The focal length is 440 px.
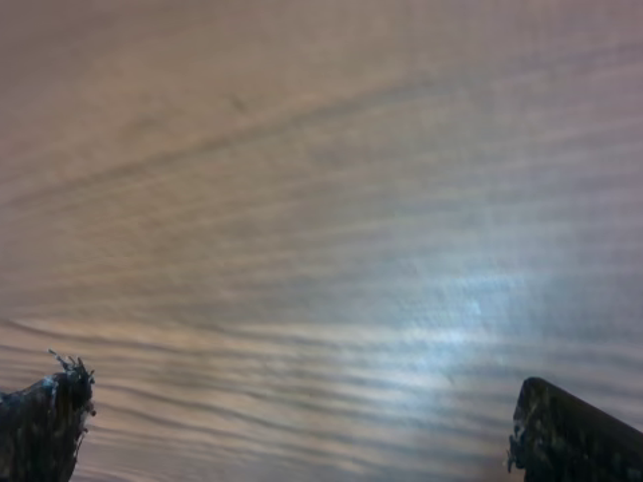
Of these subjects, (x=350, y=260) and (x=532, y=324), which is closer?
(x=532, y=324)

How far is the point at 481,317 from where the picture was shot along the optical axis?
0.171 metres

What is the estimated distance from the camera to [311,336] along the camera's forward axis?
189 millimetres

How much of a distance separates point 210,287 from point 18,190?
168 millimetres

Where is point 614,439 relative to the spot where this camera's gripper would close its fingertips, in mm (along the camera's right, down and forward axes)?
(49, -3, -26)

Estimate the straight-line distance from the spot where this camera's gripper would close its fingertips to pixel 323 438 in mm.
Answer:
93

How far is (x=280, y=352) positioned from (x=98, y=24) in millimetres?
269

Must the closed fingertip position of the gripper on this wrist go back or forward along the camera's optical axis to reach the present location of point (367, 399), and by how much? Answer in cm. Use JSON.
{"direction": "forward", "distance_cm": 8.0}

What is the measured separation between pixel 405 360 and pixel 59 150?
25.0 centimetres

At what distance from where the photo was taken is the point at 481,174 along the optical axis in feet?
0.615

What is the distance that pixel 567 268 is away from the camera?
16.7 centimetres

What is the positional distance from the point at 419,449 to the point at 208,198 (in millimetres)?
153

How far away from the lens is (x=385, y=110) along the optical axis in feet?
0.690

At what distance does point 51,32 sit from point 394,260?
313 millimetres

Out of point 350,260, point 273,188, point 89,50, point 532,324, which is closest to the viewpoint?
point 532,324

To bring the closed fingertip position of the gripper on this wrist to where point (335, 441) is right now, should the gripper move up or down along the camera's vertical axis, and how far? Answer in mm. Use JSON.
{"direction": "down", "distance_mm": 46}

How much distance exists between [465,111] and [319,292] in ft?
0.343

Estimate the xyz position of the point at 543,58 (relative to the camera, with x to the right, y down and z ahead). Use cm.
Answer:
(9.8, -8.1, 19.4)

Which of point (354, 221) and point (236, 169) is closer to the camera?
point (354, 221)

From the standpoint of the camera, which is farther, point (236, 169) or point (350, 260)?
point (236, 169)

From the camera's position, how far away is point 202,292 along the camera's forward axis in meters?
0.212

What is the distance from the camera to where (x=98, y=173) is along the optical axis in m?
0.257

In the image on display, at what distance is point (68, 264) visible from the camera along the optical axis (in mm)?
244

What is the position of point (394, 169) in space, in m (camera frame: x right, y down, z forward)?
(0.033, -0.033, 0.200)

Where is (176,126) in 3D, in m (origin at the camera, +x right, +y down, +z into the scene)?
(-0.084, -0.067, 0.249)

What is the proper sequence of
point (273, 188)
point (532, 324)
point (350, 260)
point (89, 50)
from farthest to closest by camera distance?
1. point (89, 50)
2. point (273, 188)
3. point (350, 260)
4. point (532, 324)

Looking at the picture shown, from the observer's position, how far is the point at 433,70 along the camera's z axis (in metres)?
0.209
